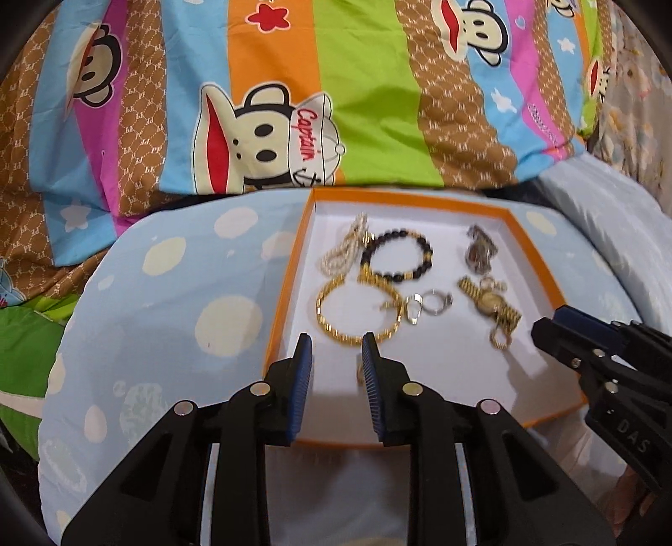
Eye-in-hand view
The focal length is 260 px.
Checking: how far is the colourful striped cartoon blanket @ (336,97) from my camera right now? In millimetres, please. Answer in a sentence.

In camera coordinates, the colourful striped cartoon blanket @ (336,97) has a depth of 304 millimetres.

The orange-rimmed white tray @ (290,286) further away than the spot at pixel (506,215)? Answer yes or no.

No

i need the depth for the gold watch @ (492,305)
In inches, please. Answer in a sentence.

The camera is separated from the gold watch @ (492,305) by 6.6 inches.

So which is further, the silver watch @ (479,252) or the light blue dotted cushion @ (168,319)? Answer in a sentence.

Of the pair the silver watch @ (479,252) and the light blue dotted cushion @ (168,319), the one farther out is the silver watch.

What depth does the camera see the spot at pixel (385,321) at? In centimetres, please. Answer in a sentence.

The spot at pixel (385,321) has a depth from the camera of 16.8 centimetres.

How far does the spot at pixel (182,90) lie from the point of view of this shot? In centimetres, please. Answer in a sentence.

The spot at pixel (182,90) is at a depth of 25.5 centimetres.

